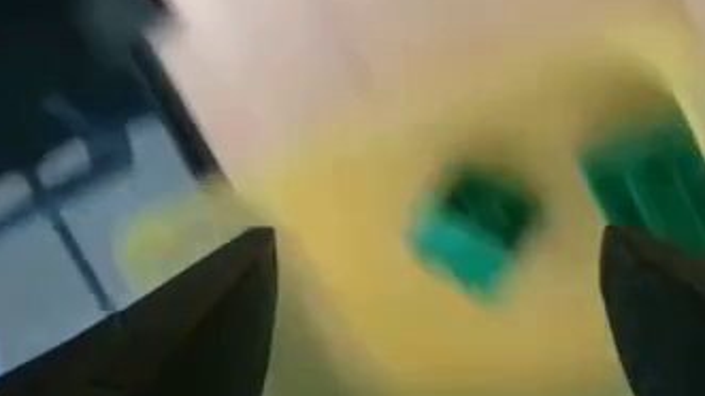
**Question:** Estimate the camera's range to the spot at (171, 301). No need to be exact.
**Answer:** Approximately 8cm.

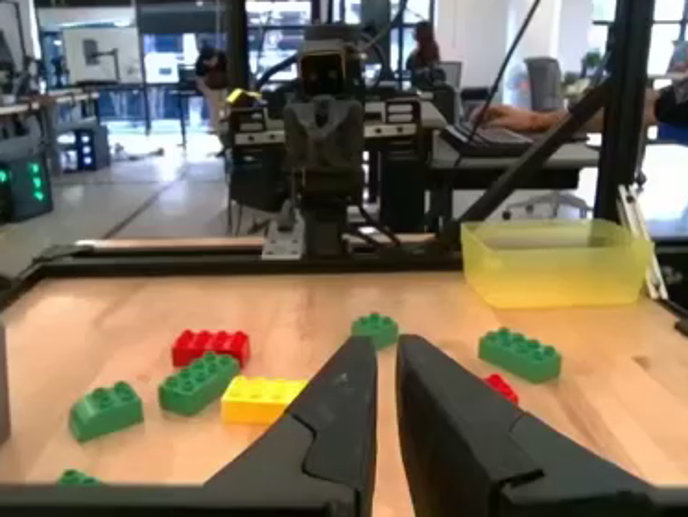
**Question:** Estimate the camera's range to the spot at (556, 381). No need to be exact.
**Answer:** Approximately 50cm.

